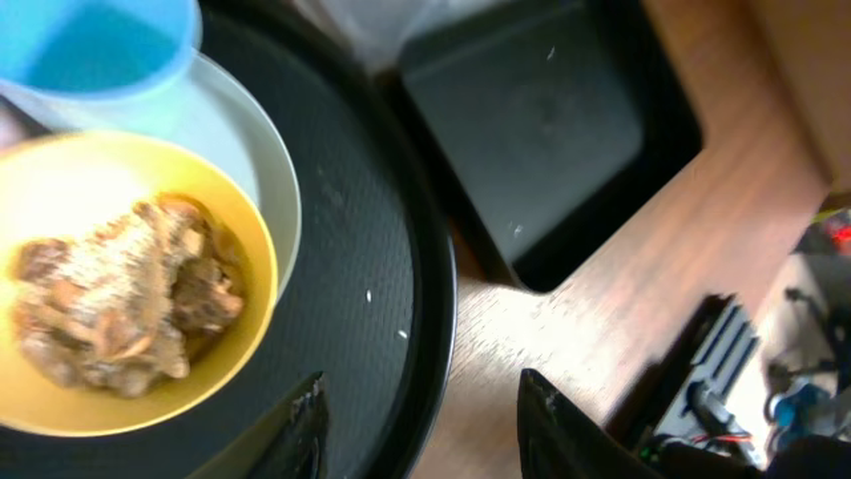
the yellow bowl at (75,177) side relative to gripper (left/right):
left
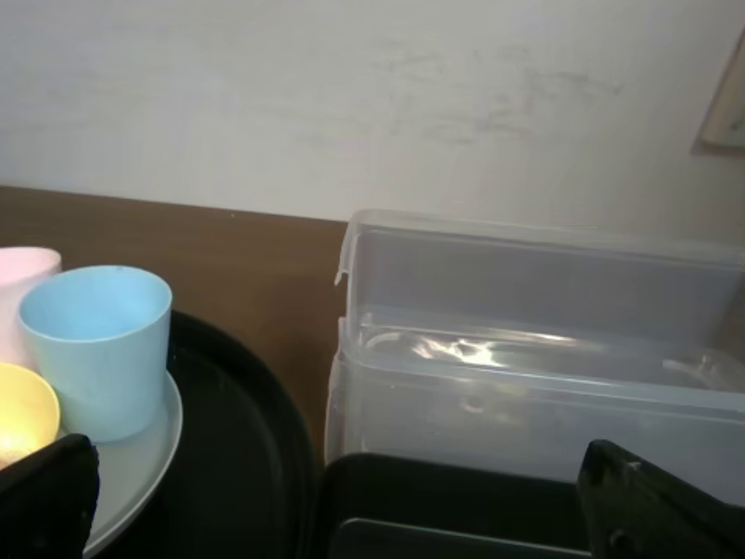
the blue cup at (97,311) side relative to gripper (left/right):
left
